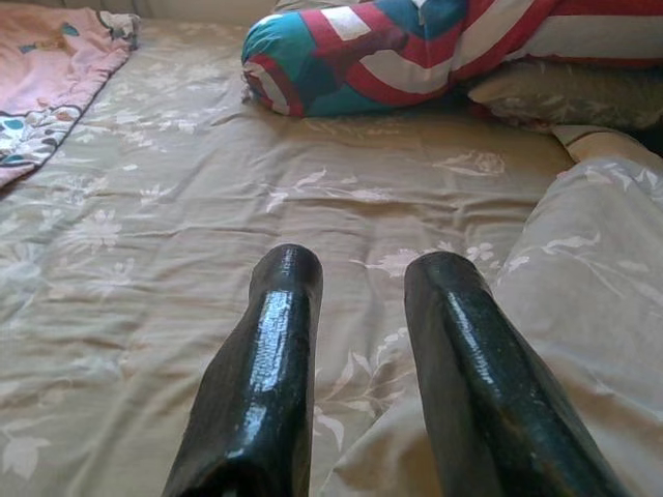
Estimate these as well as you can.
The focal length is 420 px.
the spot at (39, 29) depth (centimetres): 99.7
deeper object, the spot at (512, 267) vs the spot at (625, 469): spot at (512, 267)
farther object (the spot at (262, 78) | the spot at (602, 432)): spot at (262, 78)
far object the spot at (52, 419) vs the spot at (153, 34): spot at (153, 34)
